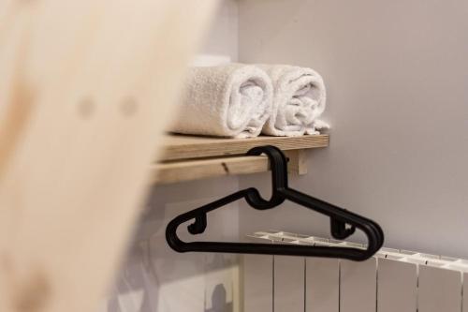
Query: Figure out the length of the black plastic hanger near column 272, row 202.
1) 0.21 m
2) 0.38 m
3) 0.12 m
4) 0.67 m
Result: 2
Query: What is the distance between the camera and the wooden shelf near column 226, row 156?
1) 1.71 m
2) 3.11 m
3) 0.94 m
Result: 1
